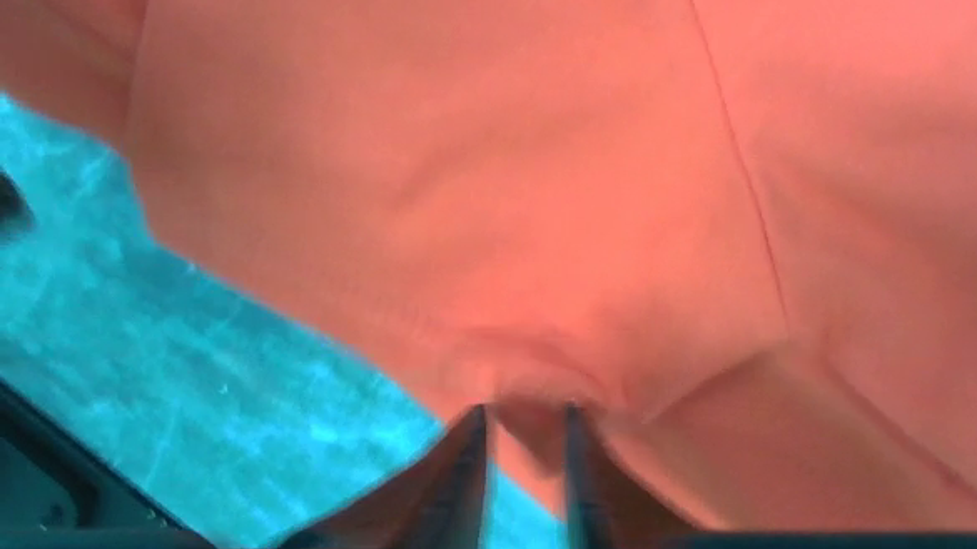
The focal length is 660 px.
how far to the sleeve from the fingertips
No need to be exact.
6 in.

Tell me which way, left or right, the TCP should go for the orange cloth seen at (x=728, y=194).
Right.

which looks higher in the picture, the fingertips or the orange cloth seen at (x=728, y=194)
The orange cloth seen at (x=728, y=194).

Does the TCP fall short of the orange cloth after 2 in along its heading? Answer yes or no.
No.

